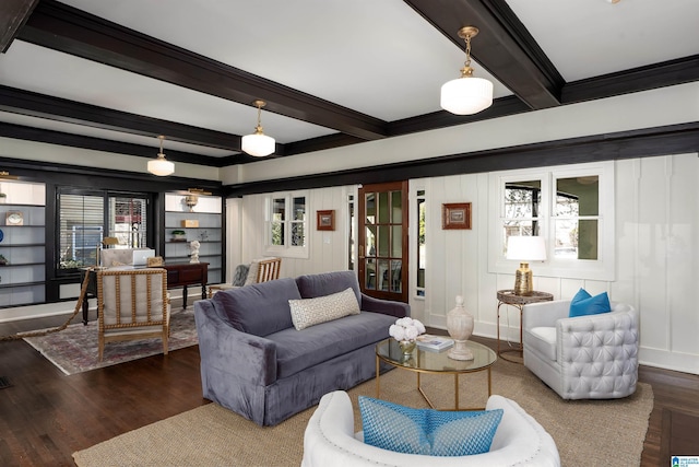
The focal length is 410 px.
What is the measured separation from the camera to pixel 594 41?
3.18 m

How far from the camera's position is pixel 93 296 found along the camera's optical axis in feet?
17.8

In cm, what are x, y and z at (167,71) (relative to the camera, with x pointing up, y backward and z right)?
(131, -330, -147)

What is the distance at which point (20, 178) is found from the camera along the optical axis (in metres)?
5.85

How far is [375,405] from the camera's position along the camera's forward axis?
1.18 meters

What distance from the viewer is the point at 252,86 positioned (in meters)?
3.92

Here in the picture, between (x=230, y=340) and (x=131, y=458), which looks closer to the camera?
(x=131, y=458)

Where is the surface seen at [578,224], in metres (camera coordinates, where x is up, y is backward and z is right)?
(0.09, -4.32, 2.42)

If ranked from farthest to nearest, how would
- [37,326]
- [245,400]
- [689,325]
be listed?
[37,326] > [689,325] > [245,400]

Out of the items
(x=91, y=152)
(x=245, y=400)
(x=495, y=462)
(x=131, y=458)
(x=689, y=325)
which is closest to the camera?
(x=495, y=462)

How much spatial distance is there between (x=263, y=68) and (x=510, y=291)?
3.35m

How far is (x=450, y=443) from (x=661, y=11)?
3.22 meters

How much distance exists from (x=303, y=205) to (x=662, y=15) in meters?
5.39

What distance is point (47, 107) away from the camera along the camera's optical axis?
177 inches

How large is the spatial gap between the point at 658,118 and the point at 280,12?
3.51 metres

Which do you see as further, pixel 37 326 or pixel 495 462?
pixel 37 326

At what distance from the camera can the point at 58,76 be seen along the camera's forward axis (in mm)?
3932

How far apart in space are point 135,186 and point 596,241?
6964 mm

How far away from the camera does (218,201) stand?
8523 mm

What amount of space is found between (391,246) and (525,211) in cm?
191

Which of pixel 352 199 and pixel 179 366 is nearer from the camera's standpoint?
pixel 179 366

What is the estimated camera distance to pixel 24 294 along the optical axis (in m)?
6.09

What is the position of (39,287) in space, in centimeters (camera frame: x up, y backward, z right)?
(-81, -618, -469)
